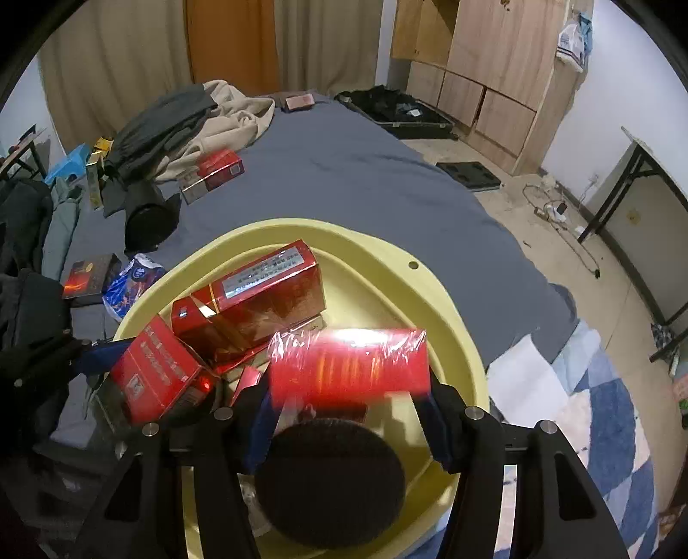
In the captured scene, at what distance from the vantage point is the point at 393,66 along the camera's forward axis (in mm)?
1423

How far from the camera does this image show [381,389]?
0.090 m

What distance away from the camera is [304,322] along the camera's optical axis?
0.174 metres

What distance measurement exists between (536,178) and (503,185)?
16.63 inches

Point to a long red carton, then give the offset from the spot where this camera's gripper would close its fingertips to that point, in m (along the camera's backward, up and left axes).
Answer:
(257, 296), offset (-0.005, 0.032, 0.048)

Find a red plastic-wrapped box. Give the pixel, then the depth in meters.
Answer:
(353, 369), 0.092 meters

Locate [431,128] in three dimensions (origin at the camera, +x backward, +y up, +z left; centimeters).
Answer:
(-126.0, 89.9, -47.3)

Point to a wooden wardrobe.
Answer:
[494, 64]

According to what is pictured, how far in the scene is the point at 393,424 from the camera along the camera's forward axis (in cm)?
15.0

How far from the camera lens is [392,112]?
1.212 m

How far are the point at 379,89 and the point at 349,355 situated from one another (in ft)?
6.227

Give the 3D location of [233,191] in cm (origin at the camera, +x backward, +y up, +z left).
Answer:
(-26.9, 10.9, 12.8)

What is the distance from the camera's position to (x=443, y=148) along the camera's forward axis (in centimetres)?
128.1

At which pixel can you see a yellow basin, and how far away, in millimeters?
(434, 301), 171 millimeters

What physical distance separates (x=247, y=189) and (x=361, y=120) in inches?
9.78

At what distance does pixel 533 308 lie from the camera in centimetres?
19.8

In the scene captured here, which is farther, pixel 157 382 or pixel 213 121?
pixel 213 121

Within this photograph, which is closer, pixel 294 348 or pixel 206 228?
pixel 294 348

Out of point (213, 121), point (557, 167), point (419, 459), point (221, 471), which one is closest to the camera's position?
point (221, 471)

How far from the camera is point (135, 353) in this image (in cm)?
11.4

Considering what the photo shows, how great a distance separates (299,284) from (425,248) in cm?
13.6
